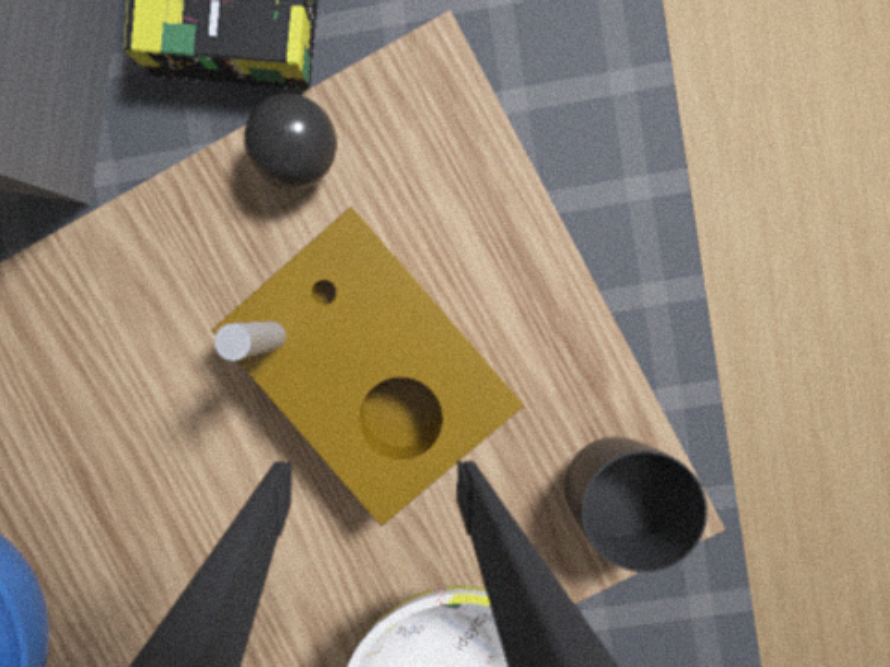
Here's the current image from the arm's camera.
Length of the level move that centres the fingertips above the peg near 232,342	2.3 inches
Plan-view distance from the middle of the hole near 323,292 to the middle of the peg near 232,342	1.1 inches
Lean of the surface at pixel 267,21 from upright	90 degrees
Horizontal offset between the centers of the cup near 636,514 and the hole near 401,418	4.1 inches
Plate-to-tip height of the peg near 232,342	2.1 inches
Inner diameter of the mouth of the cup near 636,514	1.9 inches
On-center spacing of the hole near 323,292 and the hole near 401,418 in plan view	2.4 inches
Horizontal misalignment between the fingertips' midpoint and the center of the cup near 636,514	4.3 inches
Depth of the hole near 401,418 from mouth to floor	0.9 inches
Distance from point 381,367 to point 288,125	4.1 inches
